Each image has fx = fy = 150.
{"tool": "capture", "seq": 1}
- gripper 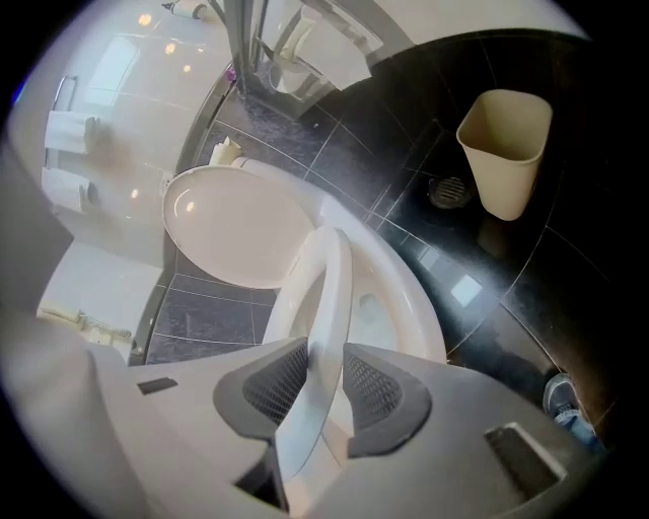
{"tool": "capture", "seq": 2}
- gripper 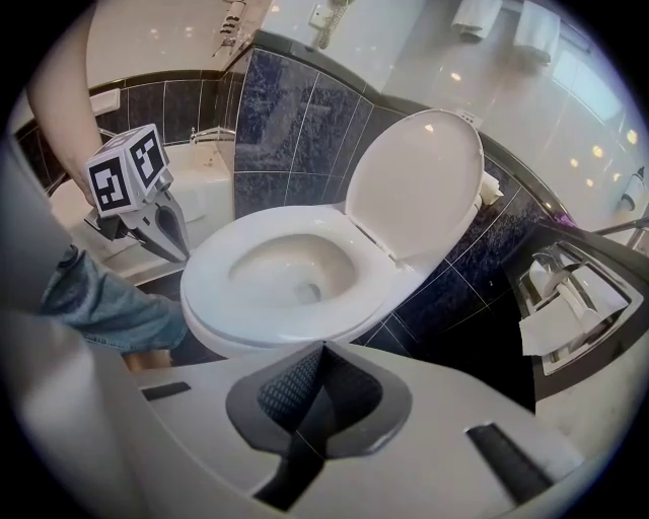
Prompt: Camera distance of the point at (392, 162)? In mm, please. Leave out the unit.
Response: 383

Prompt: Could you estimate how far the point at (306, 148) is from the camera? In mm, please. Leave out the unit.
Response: 540

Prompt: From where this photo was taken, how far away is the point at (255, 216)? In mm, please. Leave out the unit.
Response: 353

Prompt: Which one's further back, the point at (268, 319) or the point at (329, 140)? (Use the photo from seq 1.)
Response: point at (268, 319)

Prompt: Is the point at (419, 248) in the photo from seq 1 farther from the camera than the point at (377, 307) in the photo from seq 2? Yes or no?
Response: Yes

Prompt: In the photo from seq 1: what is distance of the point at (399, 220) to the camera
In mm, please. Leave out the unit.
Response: 664

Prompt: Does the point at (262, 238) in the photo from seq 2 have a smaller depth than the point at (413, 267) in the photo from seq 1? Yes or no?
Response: Yes

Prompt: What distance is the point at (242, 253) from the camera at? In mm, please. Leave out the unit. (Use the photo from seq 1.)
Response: 434

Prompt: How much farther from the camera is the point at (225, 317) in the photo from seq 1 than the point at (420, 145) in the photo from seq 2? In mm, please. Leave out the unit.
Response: 274

